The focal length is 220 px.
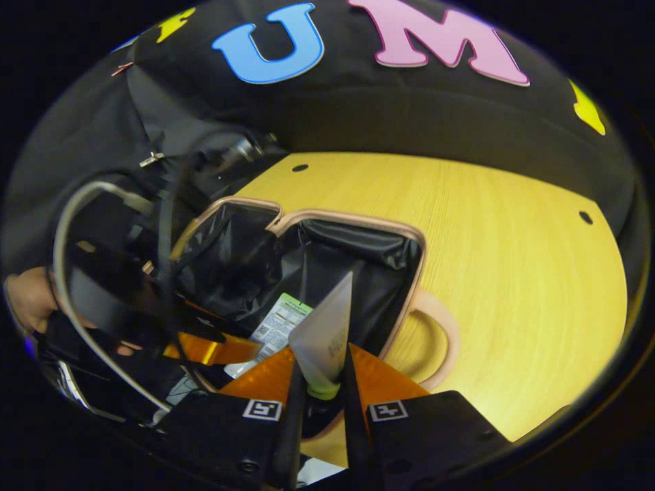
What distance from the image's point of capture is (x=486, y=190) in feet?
1.317

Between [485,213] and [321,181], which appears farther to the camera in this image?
[321,181]

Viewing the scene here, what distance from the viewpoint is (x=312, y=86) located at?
0.442 m

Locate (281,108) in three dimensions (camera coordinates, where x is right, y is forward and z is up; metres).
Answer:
(-0.136, 0.538, 0.479)

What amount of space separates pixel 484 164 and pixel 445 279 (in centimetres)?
47.0

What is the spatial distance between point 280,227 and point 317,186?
266 millimetres

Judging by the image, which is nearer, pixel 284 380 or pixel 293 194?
pixel 284 380

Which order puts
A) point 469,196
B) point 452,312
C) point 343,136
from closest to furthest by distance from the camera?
point 452,312 → point 469,196 → point 343,136

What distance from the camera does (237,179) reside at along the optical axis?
0.759 meters

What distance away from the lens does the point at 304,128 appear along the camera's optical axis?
1.991 ft

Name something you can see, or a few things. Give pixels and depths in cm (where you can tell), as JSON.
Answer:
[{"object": "white tube", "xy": [326, 338]}, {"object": "wooden table", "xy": [496, 259], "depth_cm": 27.3}]

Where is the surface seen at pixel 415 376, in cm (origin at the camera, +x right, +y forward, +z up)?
(9.8, 18.2, -16.0)

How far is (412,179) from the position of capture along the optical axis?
48.4 centimetres

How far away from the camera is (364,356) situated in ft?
0.368

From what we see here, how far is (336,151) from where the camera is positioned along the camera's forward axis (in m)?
0.674

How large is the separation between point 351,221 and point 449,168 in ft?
1.322

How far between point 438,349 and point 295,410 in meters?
0.206

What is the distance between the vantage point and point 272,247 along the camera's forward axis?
0.316 metres
